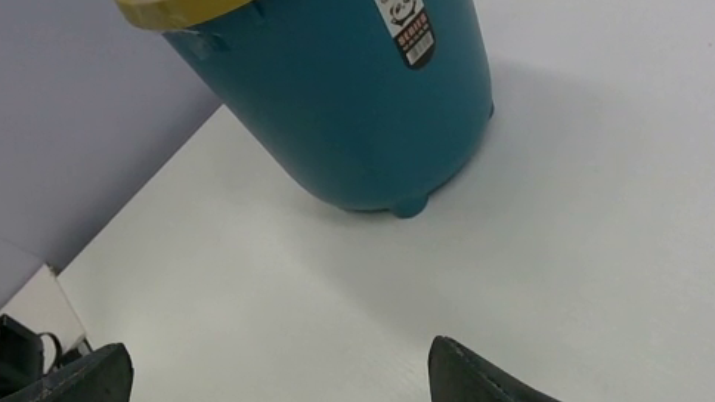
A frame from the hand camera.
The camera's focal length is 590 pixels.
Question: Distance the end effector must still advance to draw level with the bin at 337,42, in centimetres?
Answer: 27.0 centimetres.

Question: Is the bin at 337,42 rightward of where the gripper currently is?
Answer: Yes.

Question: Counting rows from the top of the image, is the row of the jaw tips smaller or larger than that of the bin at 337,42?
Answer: Larger.

